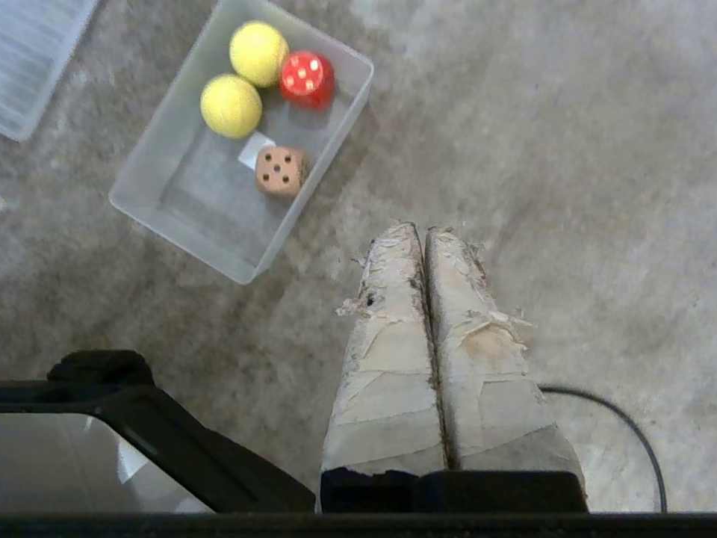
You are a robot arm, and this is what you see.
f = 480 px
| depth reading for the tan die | 52.5 centimetres |
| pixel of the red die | 306,78 |
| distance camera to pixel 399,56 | 56.5 centimetres |
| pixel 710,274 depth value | 54.3 centimetres |
